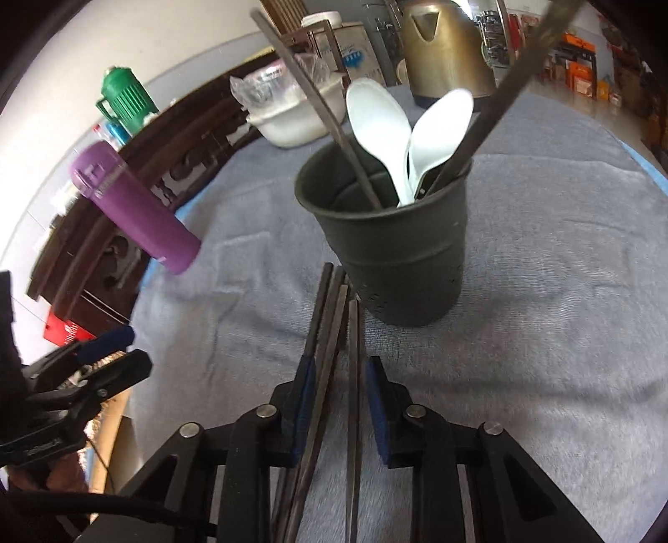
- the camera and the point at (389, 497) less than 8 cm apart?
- No
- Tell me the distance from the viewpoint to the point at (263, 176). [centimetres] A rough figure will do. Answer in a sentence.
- From the lens, the point at (263, 176) is about 35 cm away.
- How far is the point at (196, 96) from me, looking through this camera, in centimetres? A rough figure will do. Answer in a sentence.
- The distance from the camera to the point at (196, 96) is 36 cm.
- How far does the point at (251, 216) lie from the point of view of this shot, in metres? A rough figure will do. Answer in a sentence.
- The z-distance from the camera to the point at (251, 216) is 0.29 m.
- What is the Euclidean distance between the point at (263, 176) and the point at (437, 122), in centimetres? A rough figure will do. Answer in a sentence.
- The distance from the point at (263, 176) to the point at (437, 122) is 32 cm.
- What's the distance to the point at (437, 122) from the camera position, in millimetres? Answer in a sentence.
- The z-distance from the camera to the point at (437, 122) is 85 mm.
